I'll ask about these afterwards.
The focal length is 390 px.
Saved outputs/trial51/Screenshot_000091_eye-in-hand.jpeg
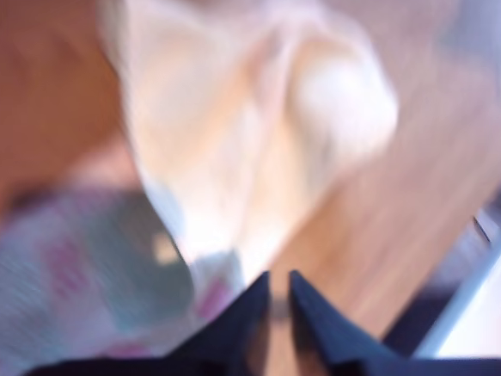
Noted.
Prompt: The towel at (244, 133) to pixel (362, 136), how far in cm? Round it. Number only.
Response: 9

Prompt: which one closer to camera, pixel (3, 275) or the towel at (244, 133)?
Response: pixel (3, 275)

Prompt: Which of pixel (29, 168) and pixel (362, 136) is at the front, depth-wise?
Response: pixel (29, 168)

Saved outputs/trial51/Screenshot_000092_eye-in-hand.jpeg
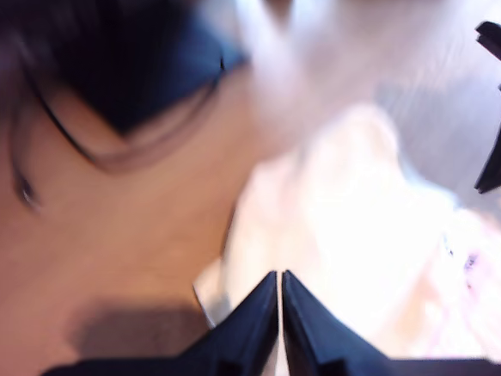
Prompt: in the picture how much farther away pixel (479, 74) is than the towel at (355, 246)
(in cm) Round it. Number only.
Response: 17

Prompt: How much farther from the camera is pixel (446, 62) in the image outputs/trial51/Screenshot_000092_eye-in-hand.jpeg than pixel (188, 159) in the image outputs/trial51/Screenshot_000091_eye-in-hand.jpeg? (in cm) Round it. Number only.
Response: 23

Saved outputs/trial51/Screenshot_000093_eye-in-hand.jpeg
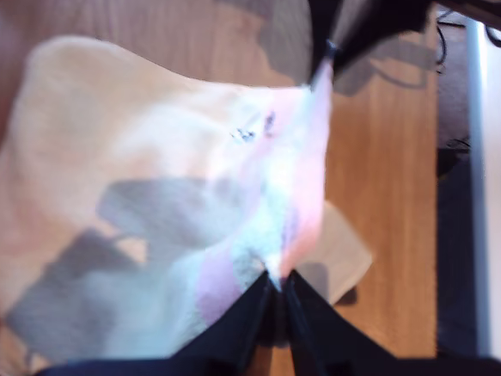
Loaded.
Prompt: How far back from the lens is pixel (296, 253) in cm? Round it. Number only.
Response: 13

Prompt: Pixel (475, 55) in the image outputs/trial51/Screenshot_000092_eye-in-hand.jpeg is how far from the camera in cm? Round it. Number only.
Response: 50

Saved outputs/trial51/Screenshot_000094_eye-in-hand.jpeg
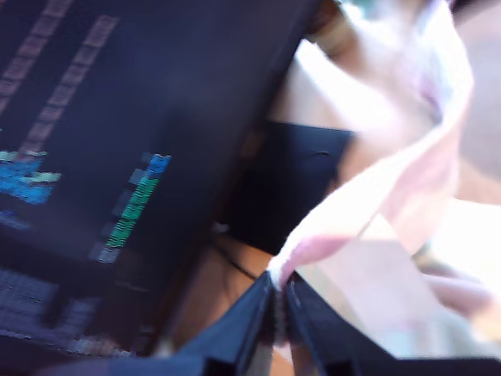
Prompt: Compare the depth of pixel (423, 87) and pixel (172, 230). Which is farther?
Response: pixel (423, 87)

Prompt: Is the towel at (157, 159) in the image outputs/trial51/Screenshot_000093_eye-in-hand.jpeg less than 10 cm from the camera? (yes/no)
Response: No

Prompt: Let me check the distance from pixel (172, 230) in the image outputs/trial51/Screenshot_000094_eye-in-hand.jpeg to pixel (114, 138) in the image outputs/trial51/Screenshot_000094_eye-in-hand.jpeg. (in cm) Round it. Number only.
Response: 10

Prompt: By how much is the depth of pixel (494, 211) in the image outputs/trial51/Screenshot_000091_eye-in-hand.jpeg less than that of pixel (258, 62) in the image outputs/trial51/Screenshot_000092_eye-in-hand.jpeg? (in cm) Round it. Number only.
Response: 17

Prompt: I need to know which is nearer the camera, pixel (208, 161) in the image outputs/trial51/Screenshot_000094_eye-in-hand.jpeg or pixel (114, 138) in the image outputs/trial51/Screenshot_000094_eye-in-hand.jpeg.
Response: pixel (114, 138) in the image outputs/trial51/Screenshot_000094_eye-in-hand.jpeg

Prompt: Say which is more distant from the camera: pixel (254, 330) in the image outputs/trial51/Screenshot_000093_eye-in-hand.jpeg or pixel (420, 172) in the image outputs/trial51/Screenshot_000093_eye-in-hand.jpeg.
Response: pixel (420, 172) in the image outputs/trial51/Screenshot_000093_eye-in-hand.jpeg

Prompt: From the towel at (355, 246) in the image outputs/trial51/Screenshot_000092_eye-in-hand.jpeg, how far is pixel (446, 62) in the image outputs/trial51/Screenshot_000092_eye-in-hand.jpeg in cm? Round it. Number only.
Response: 32

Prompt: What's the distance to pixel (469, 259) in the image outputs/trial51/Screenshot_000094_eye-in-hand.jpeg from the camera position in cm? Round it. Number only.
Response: 34

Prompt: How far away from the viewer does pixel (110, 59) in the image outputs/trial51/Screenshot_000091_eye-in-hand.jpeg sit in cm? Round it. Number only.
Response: 27

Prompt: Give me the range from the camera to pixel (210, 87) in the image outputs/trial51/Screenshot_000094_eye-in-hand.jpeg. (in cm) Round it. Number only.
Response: 38

